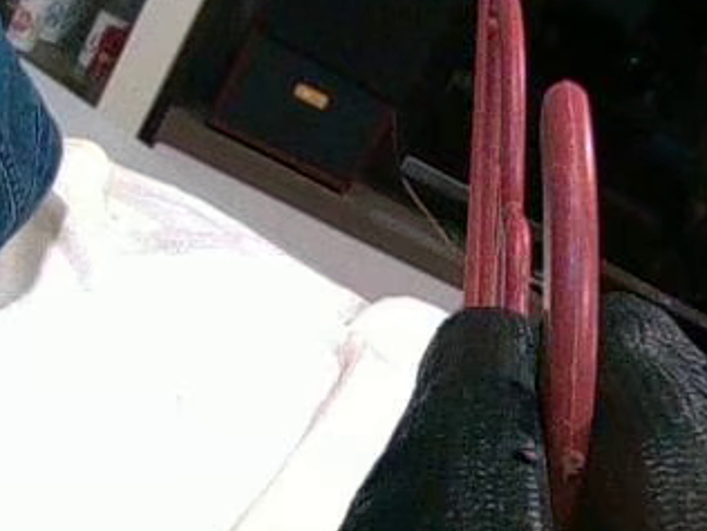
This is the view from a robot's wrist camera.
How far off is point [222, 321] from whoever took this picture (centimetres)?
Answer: 44.0 centimetres
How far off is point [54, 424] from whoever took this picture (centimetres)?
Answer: 33.3 centimetres
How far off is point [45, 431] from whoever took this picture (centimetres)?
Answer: 32.7 centimetres
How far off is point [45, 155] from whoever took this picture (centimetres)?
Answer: 43.7 centimetres
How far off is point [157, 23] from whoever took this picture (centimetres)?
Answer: 123.8 centimetres
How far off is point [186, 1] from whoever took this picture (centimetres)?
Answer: 122.9 centimetres
